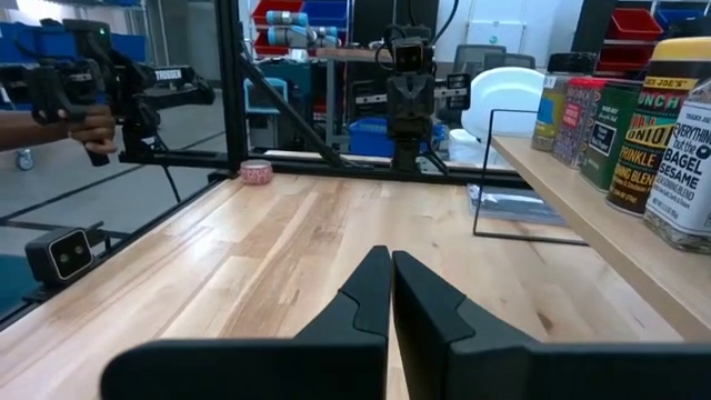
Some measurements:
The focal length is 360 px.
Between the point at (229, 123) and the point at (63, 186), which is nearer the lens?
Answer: The point at (229, 123)
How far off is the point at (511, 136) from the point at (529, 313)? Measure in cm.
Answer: Approximately 24.1 centimeters
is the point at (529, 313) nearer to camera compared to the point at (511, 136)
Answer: Yes
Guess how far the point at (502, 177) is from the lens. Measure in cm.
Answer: Approximately 75.6 centimeters
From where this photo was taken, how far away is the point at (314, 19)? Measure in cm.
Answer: Approximately 328.9 centimeters
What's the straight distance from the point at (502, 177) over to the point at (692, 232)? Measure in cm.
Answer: Approximately 58.8 centimeters
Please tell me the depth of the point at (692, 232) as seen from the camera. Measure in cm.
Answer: Approximately 18.6 centimeters
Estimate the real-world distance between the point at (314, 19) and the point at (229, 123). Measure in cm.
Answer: Approximately 296.2 centimeters
